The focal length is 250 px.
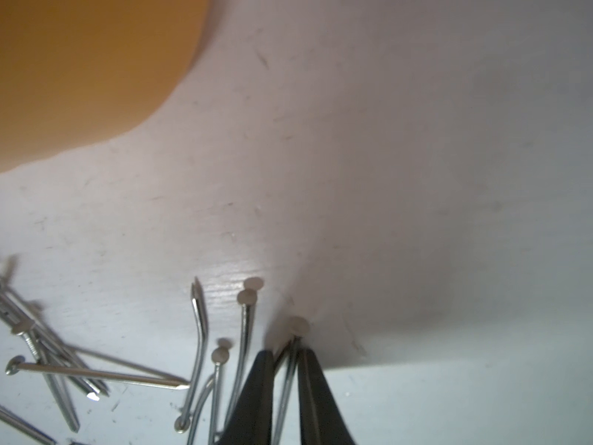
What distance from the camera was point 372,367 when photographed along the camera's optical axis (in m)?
0.090

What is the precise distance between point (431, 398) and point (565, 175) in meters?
0.078

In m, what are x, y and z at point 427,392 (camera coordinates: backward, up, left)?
(-0.092, -0.057, -0.047)

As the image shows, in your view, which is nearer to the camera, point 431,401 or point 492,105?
point 492,105

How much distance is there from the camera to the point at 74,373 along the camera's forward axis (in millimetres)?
103

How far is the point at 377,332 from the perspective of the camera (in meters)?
0.084

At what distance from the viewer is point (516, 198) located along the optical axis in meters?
0.066

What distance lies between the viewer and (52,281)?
0.283 ft

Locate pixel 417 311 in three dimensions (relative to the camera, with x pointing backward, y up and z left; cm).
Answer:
(-8.0, -2.6, -3.8)

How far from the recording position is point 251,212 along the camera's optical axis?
7.2 cm

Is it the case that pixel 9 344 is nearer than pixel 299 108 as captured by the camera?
No

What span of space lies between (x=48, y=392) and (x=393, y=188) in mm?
167

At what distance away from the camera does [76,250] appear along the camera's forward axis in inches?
3.18

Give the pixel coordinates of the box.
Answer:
(43, 77)

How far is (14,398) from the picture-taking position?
0.374ft

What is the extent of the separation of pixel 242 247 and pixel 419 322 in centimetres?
6.0
